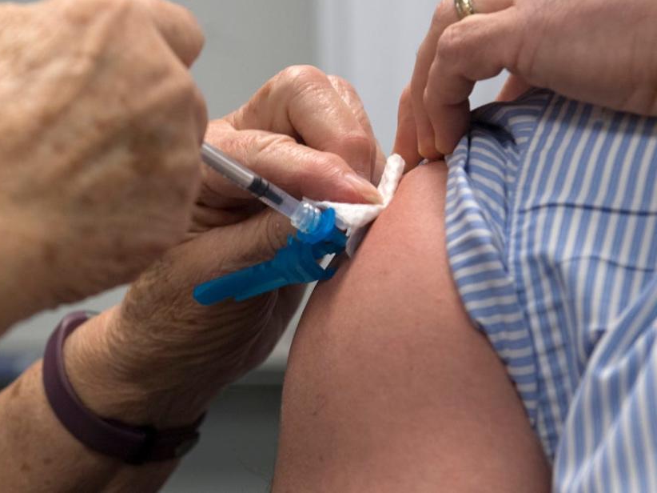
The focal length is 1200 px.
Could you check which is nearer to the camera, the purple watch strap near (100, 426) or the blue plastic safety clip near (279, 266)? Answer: blue plastic safety clip
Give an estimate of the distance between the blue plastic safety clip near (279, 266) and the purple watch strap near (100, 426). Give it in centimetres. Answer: 11.7
